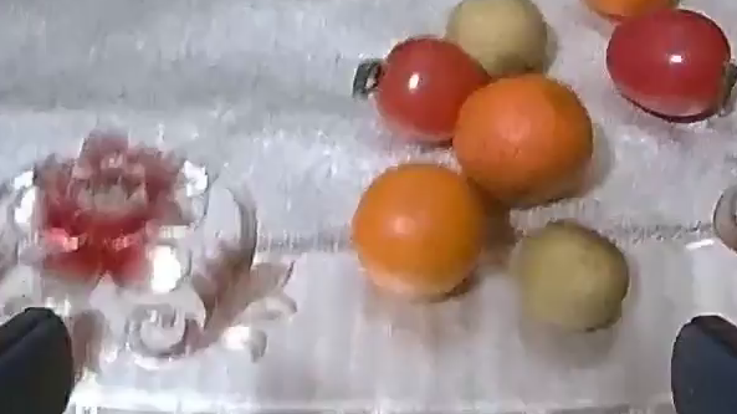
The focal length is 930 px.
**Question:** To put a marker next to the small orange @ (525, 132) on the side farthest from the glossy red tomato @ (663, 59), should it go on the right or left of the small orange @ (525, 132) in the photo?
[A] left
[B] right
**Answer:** [A]

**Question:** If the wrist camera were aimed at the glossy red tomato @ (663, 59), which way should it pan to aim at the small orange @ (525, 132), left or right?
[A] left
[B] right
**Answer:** [A]

